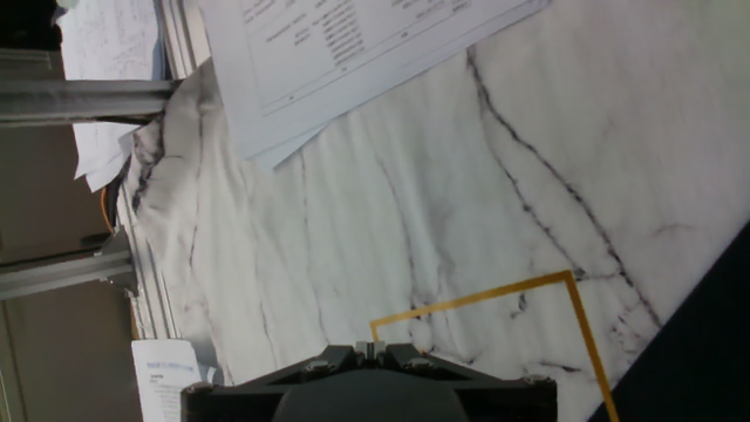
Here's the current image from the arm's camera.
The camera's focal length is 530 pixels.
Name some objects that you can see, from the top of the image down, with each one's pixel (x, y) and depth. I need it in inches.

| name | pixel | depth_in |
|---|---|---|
| white printed paper | [285, 69] | 16.9 |
| metal frame bar | [21, 102] | 17.4 |
| metal frame bar | [13, 284] | 24.2 |
| metal frame bar | [154, 317] | 26.8 |
| white printed paper | [164, 368] | 26.6 |

